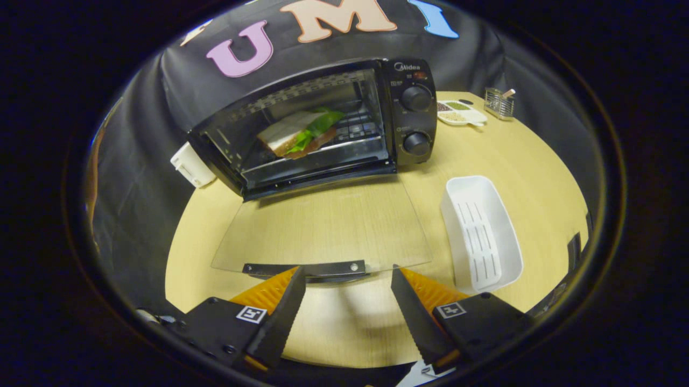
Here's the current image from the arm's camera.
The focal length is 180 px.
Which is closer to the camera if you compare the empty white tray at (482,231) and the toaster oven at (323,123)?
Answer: The empty white tray.
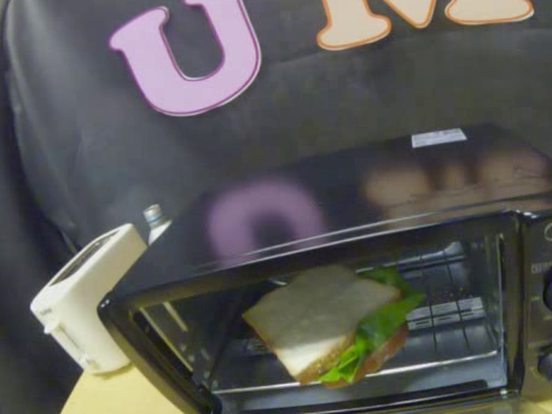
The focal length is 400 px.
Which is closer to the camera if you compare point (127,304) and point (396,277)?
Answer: Point (127,304).
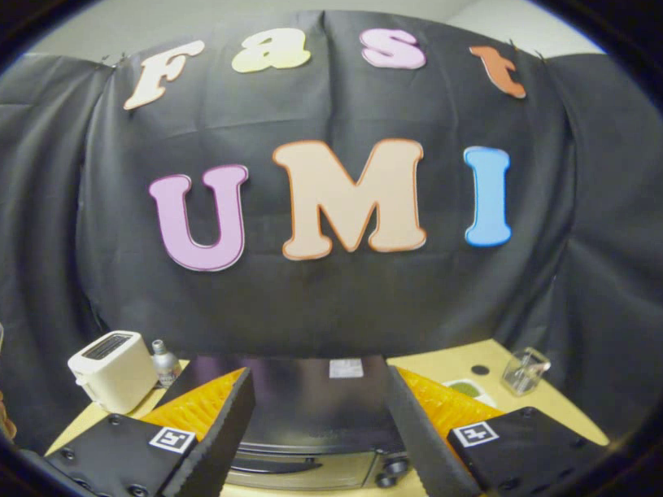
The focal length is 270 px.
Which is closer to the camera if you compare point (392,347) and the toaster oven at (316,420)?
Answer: The toaster oven at (316,420).
